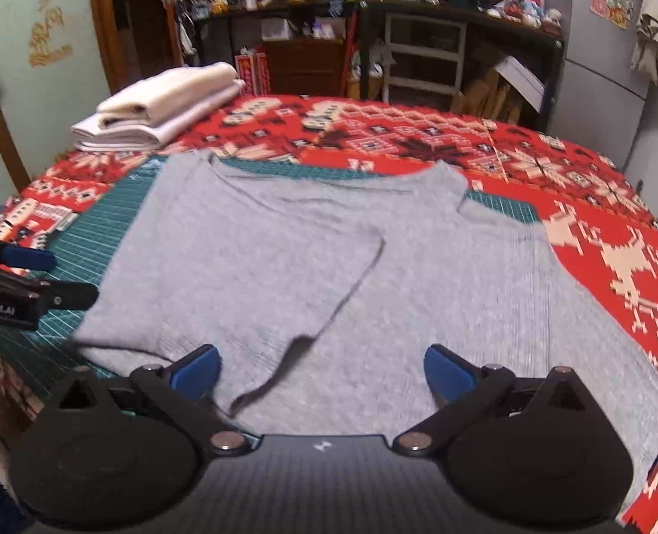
**What's the distance to the point at column 449, row 323 from the camera position? Report lengths in millimeters. Digits only.**
174

**I need the actual distance from the point at column 223, row 140 to the point at column 304, row 225, not the on-screen one. Report lengths in millimeters. Digits only.**
245

**does the point at column 453, row 76 exceed 3000 mm in distance from the camera**
No

**Find the distance between the point at column 449, row 323 and the point at column 329, row 403. Report lengths in millimeters. Digits only.**
82

